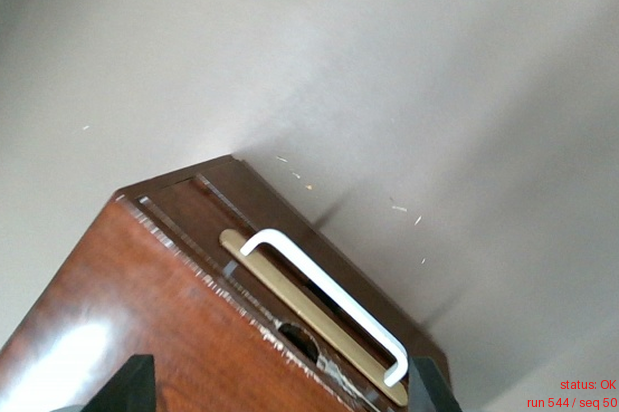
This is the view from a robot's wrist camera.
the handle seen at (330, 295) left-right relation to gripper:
right
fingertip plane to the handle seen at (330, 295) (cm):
17.2
